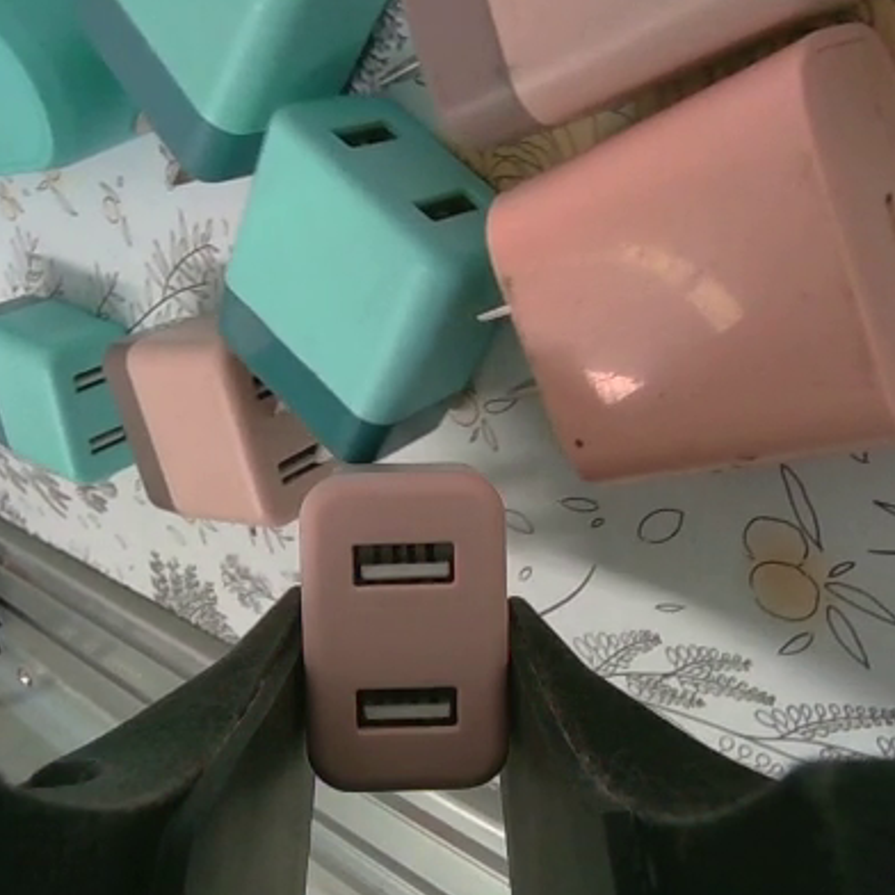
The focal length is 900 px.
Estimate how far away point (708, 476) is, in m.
0.14
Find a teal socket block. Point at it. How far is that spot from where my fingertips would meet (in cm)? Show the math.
Where the fingertips would meet: pixel (409, 612), depth ≈ 14.9 cm
Teal socket block: pixel (37, 350), depth ≈ 22.1 cm
Ahead = object depth - fingertip depth = 22.1 - 14.9 = 7.2 cm
Right of the fingertips ≈ -9.3 cm
Down from the fingertips ≈ -5.5 cm
Distance = √(ahead² + right² + down²) = √(7.2² + (-9.3)² + (-5.5)²) = 13.0 cm
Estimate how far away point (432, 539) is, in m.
0.11
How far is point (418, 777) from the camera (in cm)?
11.4
